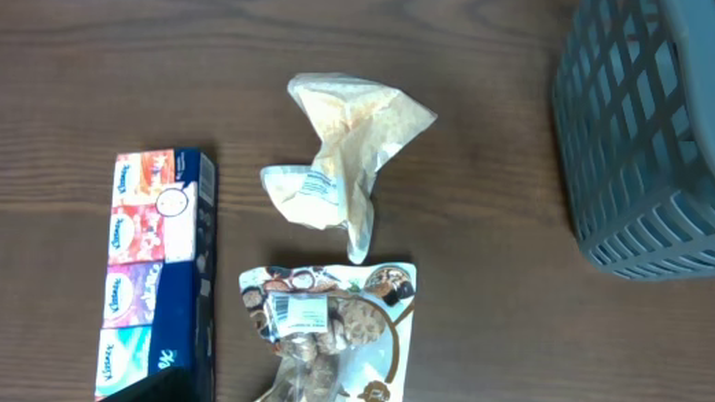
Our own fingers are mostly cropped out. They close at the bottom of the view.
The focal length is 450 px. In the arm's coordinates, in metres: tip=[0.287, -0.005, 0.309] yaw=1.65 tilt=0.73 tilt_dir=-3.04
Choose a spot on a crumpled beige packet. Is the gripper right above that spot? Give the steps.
Crumpled beige packet: at (349, 139)
Going straight down, the gripper lands at: (408, 368)
Offset right in the image ≈ -0.057 m
Offset up in the image ≈ 0.202 m
Image right, in the arm's axes = (cos(yaw), sin(yaw)) = (cos(1.65), sin(1.65)) = (-0.079, 0.997)
Image up, in the arm's axes = (-sin(yaw), cos(yaw)) = (-0.997, -0.079)
Move = offset right · image right + offset up · image up = -0.057 · (-0.079, 0.997) + 0.202 · (-0.997, -0.079) = (-0.197, -0.073) m
Goal = tip + move = (0.287, -0.005) + (-0.197, -0.073) = (0.090, -0.078) m
Distance to move = √((-0.197)² + (-0.073)²) = 0.210 m
Lined up (within 0.02 m)? 0.210 ≥ 0.02, so no
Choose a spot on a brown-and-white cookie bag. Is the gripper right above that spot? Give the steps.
Brown-and-white cookie bag: at (330, 386)
Going straight down, the gripper lands at: (408, 368)
Offset right in the image ≈ -0.065 m
Offset up in the image ≈ -0.015 m
Image right, in the arm's axes = (cos(yaw), sin(yaw)) = (cos(1.65), sin(1.65)) = (-0.079, 0.997)
Image up, in the arm's axes = (-sin(yaw), cos(yaw)) = (-0.997, -0.079)
Move = offset right · image right + offset up · image up = -0.065 · (-0.079, 0.997) + (-0.015) · (-0.997, -0.079) = (0.020, -0.064) m
Goal = tip + move = (0.287, -0.005) + (0.020, -0.064) = (0.307, -0.069) m
Distance to move = √(0.020² + (-0.064)²) = 0.067 m
Lined up (within 0.02 m)? 0.067 ≥ 0.02, so no
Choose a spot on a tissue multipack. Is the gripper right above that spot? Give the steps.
Tissue multipack: at (157, 275)
Going straight down, the gripper lands at: (408, 368)
Offset right in the image ≈ -0.212 m
Offset up in the image ≈ 0.073 m
Image right, in the arm's axes = (cos(yaw), sin(yaw)) = (cos(1.65), sin(1.65)) = (-0.079, 0.997)
Image up, in the arm's axes = (-sin(yaw), cos(yaw)) = (-0.997, -0.079)
Move = offset right · image right + offset up · image up = -0.212 · (-0.079, 0.997) + 0.073 · (-0.997, -0.079) = (-0.056, -0.217) m
Goal = tip + move = (0.287, -0.005) + (-0.056, -0.217) = (0.231, -0.222) m
Distance to move = √((-0.056)² + (-0.217)²) = 0.224 m
Lined up (within 0.02 m)? 0.224 ≥ 0.02, so no
